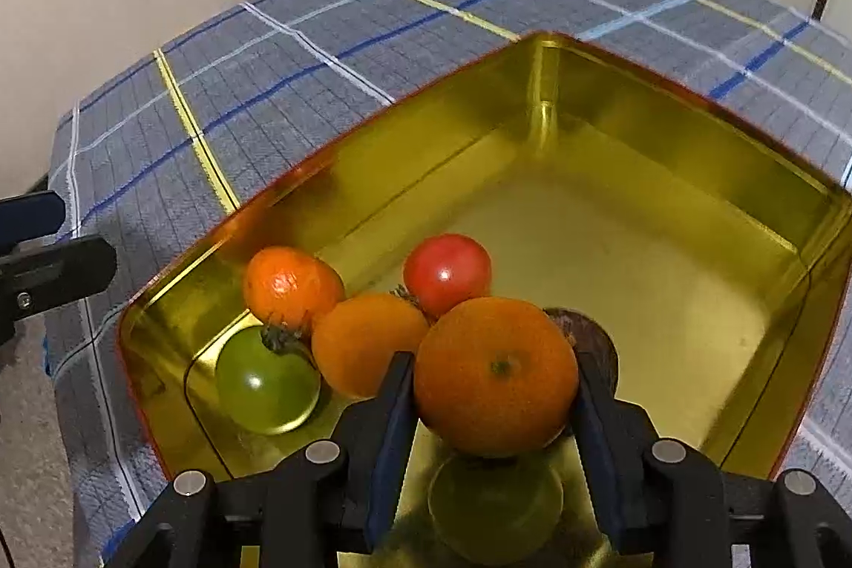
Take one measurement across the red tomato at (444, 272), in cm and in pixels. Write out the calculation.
Real size ≈ 3.1 cm
Opposite edges: (406, 292), (486, 251)
Size in the image = √((486 - 406)² + (292 - 251)²) = 90 px
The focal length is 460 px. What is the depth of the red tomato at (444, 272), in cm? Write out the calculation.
Distance from the camera = focal length × real size / size in the image = 460 × 3.1 / 90 = 15.8 cm
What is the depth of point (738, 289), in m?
0.174
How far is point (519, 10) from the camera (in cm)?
33.4
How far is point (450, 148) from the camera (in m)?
0.216
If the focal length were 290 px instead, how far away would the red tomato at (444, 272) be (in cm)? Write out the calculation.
Distance from the camera = focal length × real size / size in the image = 290 × 3.1 / 90 = 10.0 cm
